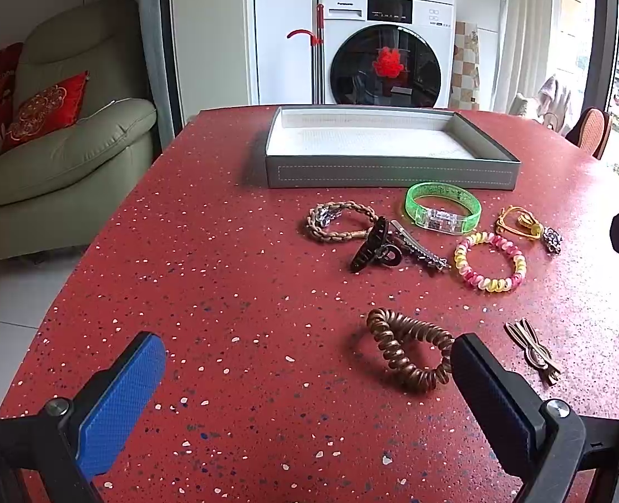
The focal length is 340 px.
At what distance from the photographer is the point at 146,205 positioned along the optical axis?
338 mm

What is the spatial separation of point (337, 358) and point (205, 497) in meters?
0.106

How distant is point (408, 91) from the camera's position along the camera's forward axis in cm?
134.4

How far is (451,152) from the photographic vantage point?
428 mm

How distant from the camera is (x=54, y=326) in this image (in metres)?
0.199

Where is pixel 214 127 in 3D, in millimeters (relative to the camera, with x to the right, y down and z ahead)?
(-164, -212, 545)

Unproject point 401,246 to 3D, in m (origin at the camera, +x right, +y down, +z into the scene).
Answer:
(0.074, -0.004, 0.270)

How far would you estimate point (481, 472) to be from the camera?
0.127 m

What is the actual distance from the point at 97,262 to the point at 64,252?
1161mm

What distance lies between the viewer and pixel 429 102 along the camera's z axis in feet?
4.510

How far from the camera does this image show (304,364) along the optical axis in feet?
0.615

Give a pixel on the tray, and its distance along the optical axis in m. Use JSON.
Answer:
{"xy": [392, 176], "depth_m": 0.342}

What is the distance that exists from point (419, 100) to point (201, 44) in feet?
3.132

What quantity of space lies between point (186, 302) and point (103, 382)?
15.4 cm

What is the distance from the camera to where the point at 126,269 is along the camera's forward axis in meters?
0.256

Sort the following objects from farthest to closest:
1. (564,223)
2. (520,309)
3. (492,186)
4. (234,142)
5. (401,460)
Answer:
(234,142), (492,186), (564,223), (520,309), (401,460)

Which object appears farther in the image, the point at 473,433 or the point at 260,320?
the point at 260,320

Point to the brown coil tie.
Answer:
(406, 348)

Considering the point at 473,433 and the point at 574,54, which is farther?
the point at 574,54
